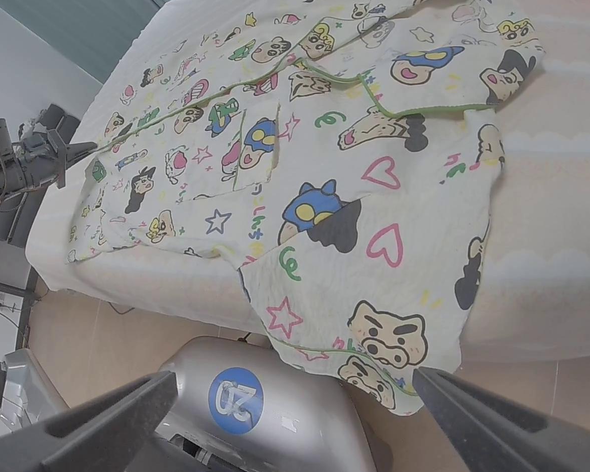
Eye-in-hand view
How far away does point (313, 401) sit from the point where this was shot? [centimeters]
29.8 centimeters
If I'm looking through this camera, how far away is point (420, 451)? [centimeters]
35.7 centimeters
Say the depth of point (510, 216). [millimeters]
119 millimeters
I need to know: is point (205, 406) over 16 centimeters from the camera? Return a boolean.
true
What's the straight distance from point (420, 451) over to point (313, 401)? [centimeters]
27.8 centimeters
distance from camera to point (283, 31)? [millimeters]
273 millimeters
